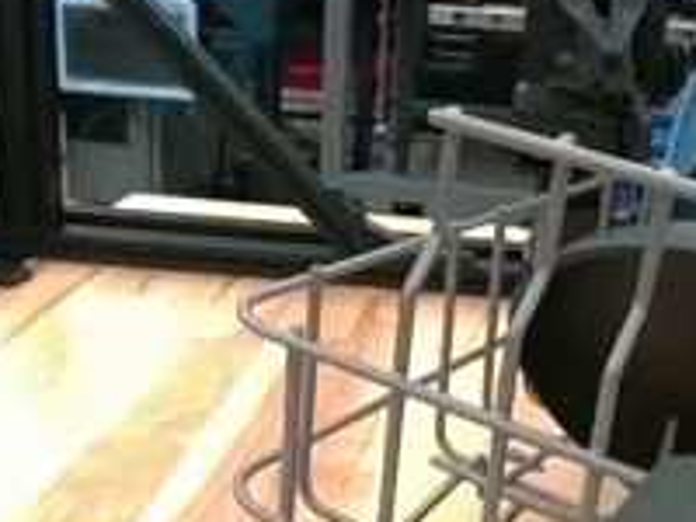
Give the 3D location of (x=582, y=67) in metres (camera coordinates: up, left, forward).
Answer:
(0.096, -0.117, 0.551)

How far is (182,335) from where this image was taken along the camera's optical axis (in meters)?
0.676

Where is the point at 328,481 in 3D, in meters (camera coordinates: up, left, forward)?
(-0.099, 0.007, 0.513)

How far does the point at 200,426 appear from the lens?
1.853 feet

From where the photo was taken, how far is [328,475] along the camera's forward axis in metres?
0.519

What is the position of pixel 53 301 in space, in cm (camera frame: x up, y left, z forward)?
(-2.5, 16.8, 71.9)

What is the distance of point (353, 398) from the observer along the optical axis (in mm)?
598

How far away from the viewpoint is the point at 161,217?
32.85 inches

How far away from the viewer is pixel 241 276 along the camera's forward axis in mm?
775

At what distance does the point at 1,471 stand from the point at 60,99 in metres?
0.363

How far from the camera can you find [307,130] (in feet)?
9.333

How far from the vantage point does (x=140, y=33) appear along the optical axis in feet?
2.523

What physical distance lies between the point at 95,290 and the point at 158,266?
58 mm

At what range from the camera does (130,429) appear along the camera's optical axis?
0.561 m

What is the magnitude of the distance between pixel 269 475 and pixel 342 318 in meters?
0.200

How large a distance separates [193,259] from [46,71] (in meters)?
0.150
